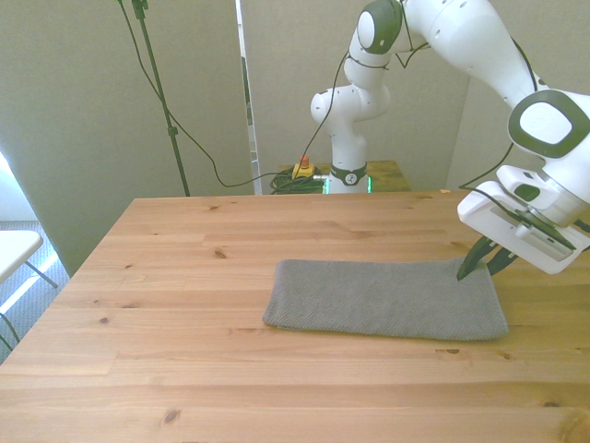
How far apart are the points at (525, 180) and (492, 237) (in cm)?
11.0
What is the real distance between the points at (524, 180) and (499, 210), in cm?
5.9
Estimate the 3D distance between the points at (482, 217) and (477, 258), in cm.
8.5
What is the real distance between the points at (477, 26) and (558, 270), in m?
0.43
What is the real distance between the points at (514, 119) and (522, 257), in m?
0.22
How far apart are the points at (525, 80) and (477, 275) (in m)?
0.36
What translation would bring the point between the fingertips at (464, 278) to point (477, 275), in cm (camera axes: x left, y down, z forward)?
-1.9, -0.6, -0.9
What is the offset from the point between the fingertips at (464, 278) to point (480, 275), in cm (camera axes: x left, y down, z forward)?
-2.1, -0.8, -1.8
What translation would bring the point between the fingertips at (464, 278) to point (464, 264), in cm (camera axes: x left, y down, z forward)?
0.9, -2.7, -1.9
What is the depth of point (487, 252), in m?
0.60
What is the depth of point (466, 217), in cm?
57.0
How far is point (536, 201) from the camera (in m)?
0.52
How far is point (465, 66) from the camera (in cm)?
65.1
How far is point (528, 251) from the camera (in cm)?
57.7
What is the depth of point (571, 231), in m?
0.55
